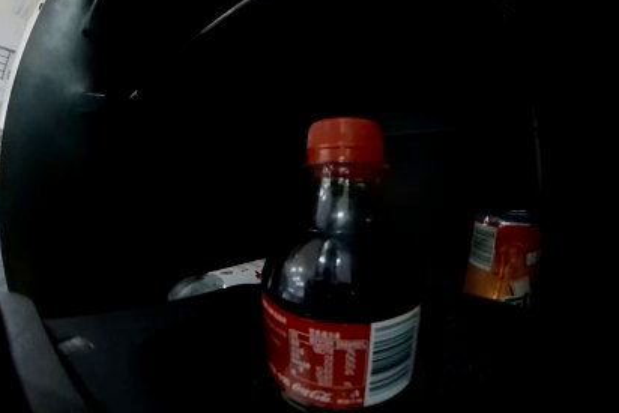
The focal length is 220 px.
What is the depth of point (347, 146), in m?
0.074
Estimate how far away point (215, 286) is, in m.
0.160
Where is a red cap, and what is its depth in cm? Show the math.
Position in the image: (343, 141)
Opposite edges: (308, 141), (382, 141)
Apparent size = 382 - 308 = 74 px
True size ≈ 2.6 cm
Depth = focal length × true size / apparent size = 220 × 2.6 / 74 = 7.7 cm
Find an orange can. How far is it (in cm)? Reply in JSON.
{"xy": [504, 257], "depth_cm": 15.4}
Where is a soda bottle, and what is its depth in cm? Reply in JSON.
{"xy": [340, 298], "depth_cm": 5.9}
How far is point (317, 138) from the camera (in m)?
0.076
